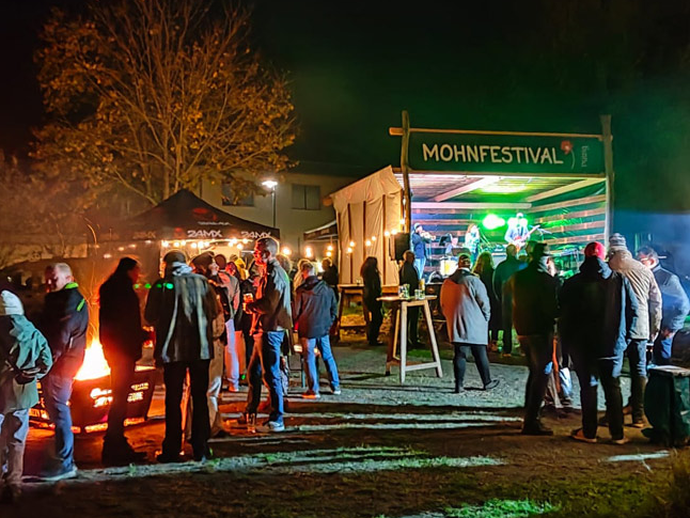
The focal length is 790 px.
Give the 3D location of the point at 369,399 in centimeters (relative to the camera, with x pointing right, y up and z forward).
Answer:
(30, -180, 1018)

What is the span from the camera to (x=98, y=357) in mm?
8718

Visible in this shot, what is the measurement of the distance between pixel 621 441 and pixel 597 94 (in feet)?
73.9

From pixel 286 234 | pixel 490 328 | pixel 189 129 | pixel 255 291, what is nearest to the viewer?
pixel 255 291

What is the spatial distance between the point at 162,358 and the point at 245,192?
2235 cm

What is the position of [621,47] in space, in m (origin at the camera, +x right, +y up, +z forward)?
(9.53, 7.32, 27.36)

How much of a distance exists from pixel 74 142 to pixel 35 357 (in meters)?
19.4

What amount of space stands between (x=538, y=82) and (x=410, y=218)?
16.9 metres

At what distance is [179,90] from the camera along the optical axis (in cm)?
2380

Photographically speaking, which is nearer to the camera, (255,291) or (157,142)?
(255,291)

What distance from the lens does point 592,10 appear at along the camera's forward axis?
28038 millimetres

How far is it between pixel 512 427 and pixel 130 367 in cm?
405

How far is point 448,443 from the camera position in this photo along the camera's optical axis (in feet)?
25.3

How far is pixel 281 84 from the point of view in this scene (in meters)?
25.5

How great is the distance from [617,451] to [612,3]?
23.6m

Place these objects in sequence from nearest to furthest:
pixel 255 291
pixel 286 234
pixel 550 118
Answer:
pixel 255 291 < pixel 550 118 < pixel 286 234

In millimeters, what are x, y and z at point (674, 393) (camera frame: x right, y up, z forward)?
(3133, -1277, 7612)

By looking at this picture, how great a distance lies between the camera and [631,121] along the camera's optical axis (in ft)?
87.1

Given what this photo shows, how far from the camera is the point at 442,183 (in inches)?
644

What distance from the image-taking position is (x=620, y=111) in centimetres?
2697

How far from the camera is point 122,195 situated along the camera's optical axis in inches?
1223

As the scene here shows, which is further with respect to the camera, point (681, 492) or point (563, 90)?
point (563, 90)

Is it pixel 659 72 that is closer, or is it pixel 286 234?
pixel 659 72
